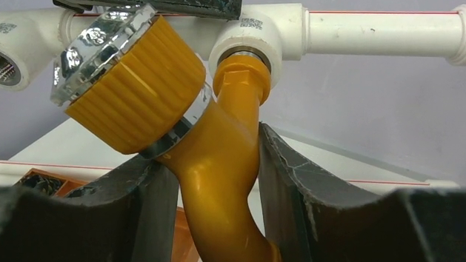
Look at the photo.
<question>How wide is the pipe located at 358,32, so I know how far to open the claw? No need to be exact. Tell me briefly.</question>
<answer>Somewhere near 24 mm.</answer>
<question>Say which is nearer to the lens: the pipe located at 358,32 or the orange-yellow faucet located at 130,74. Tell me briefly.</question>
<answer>The orange-yellow faucet.</answer>
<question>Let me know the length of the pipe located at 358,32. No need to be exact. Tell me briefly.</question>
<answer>Probably 81 mm.</answer>
